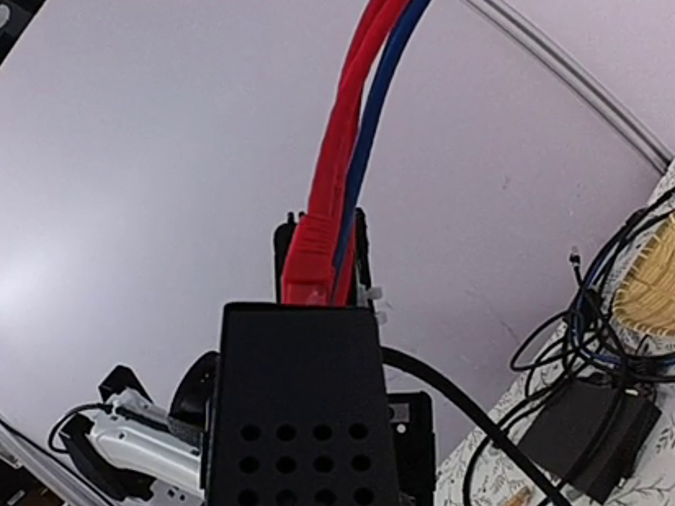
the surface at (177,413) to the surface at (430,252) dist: 538 mm
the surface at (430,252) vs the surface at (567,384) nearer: The surface at (567,384)
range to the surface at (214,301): 792 mm
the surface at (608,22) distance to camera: 596 mm
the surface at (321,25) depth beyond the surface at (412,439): 528 mm
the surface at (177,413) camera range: 310 mm
